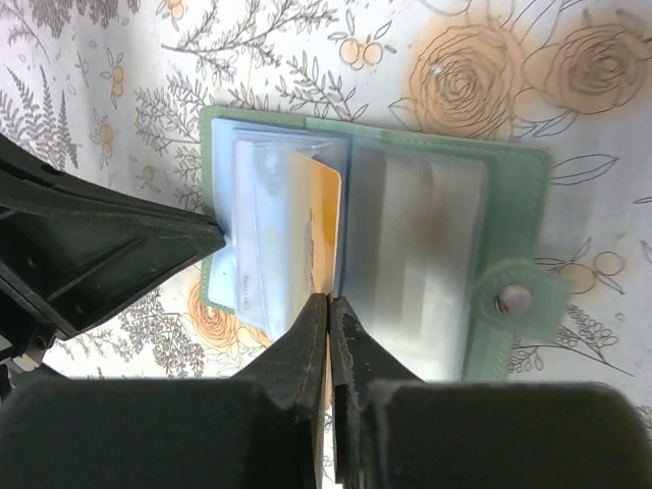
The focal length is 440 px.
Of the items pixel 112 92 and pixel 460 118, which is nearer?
pixel 460 118

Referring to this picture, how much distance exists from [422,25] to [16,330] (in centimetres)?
20.5

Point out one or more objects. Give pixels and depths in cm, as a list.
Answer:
- pale card [253,239]: 19.9 cm
- orange credit card [316,224]: 17.0 cm
- blue-green cover [518,173]: 15.1 cm

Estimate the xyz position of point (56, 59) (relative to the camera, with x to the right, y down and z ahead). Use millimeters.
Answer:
(-170, -117, 280)

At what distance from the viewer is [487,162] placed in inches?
6.12

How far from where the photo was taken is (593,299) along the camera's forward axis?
14.5 centimetres

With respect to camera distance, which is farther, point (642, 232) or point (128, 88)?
point (128, 88)

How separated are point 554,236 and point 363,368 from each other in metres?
0.100

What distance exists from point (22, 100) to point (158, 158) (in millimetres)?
146

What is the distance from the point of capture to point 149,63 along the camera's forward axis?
23.6cm

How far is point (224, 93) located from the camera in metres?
0.213

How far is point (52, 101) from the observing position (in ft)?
0.952

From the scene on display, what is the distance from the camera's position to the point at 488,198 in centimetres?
15.7

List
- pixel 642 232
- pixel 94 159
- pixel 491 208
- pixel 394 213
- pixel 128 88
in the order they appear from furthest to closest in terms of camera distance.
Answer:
1. pixel 94 159
2. pixel 128 88
3. pixel 394 213
4. pixel 491 208
5. pixel 642 232

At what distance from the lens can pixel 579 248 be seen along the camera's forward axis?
145 mm

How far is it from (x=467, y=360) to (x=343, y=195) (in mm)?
82

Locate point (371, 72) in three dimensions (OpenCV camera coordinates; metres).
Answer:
(0.018, -0.067, 0.172)

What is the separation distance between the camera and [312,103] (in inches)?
7.41
